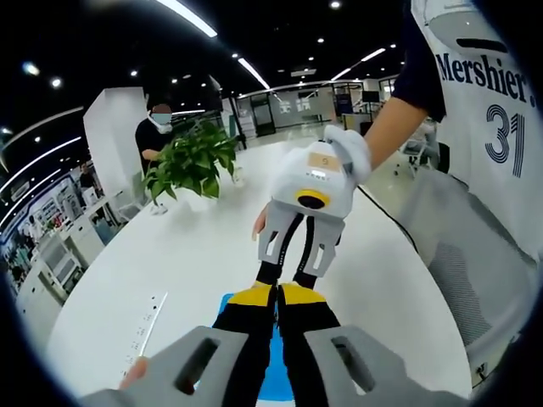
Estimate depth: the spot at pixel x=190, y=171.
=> 540 mm
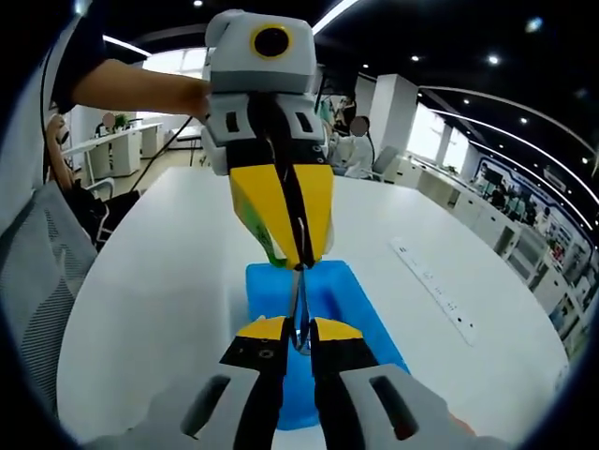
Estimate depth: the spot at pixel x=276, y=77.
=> 112 mm
